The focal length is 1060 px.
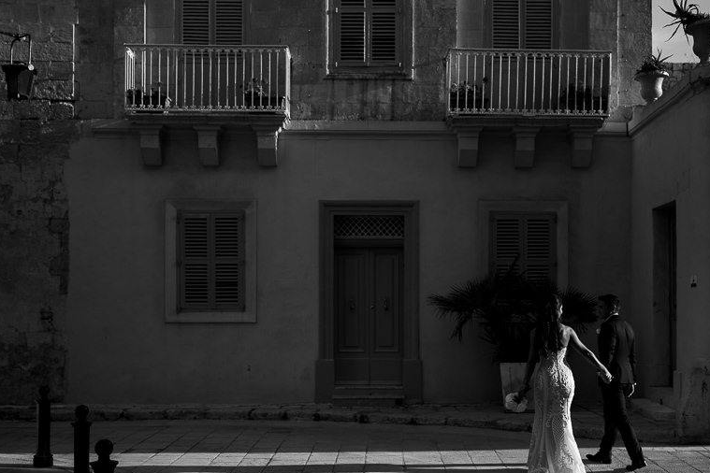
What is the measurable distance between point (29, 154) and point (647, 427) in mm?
9295

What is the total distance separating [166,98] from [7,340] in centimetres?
415

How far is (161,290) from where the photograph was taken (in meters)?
15.4

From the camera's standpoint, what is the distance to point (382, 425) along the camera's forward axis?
13850 mm

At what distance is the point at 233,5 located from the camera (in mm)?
15577

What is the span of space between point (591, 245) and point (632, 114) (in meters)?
2.01

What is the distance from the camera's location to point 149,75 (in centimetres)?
1520

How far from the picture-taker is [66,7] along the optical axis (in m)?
15.5

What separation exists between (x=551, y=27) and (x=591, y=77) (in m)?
1.06

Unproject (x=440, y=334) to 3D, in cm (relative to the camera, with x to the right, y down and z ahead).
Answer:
(123, 142, 1538)

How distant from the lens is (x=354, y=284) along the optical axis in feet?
51.6

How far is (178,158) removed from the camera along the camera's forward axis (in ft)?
50.7

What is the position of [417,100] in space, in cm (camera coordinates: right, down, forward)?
(91, -199, 1549)

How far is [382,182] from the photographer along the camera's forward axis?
15.4 metres

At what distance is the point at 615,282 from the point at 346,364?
4099mm

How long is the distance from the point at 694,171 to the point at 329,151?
209 inches

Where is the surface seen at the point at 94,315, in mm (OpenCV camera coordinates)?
(-3741, 1137, 15364)

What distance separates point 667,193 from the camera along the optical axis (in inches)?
535
